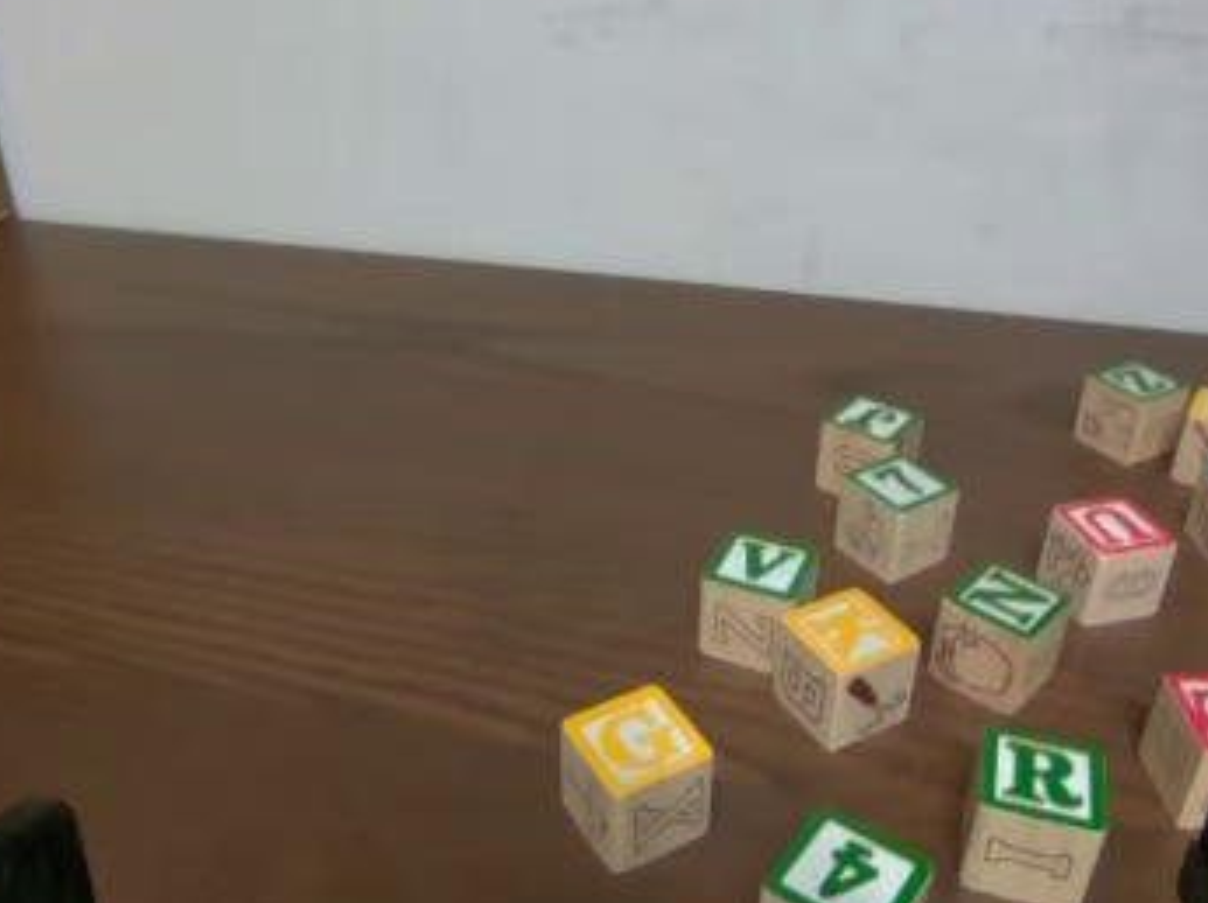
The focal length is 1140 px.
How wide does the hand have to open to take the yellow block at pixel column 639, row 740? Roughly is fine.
29 millimeters
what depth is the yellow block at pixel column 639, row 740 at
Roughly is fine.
292 millimeters
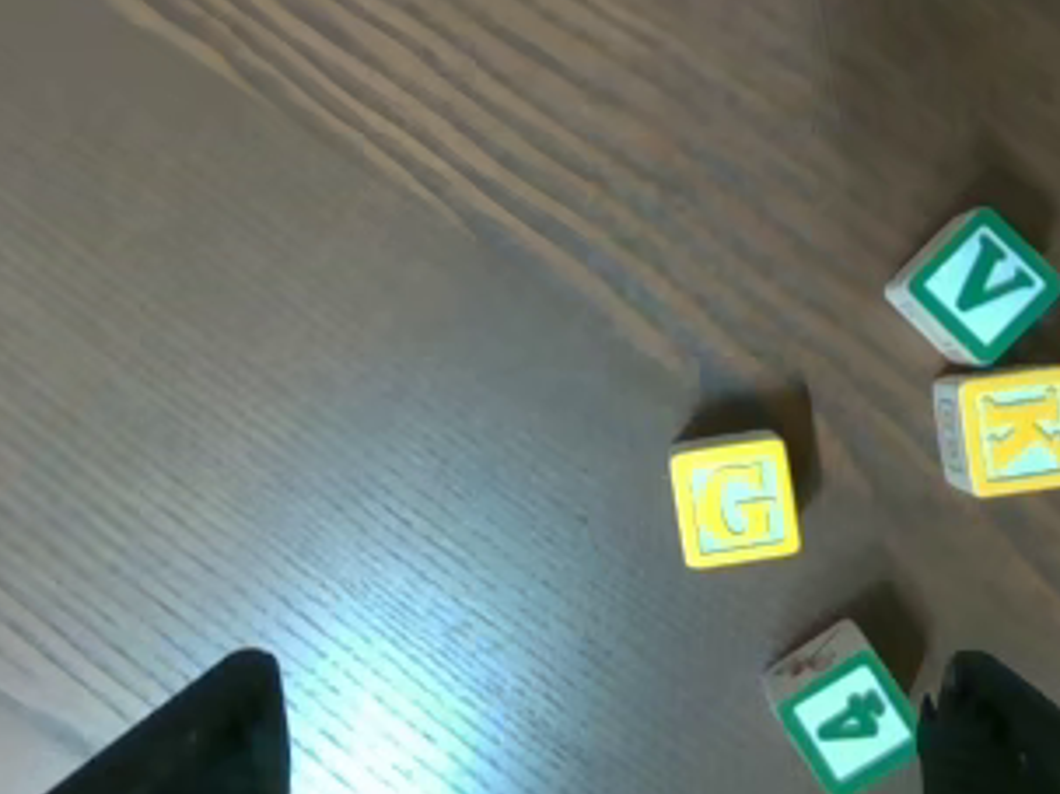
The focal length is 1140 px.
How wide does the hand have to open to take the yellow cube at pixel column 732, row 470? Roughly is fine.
31 millimeters
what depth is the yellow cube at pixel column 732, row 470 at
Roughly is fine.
293 millimeters
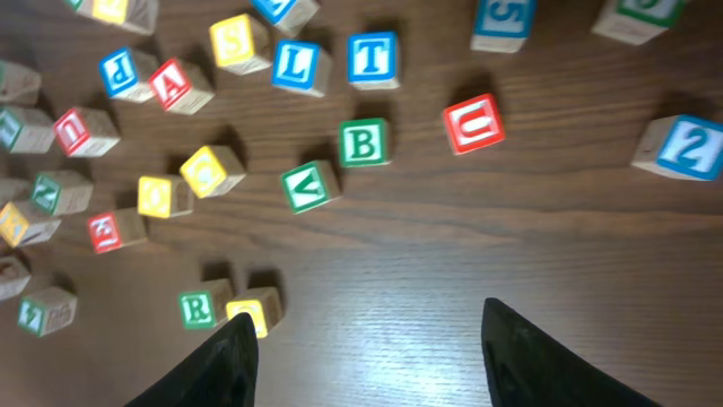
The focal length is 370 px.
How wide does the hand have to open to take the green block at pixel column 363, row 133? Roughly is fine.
33 millimeters
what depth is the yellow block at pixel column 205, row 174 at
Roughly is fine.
275 millimeters
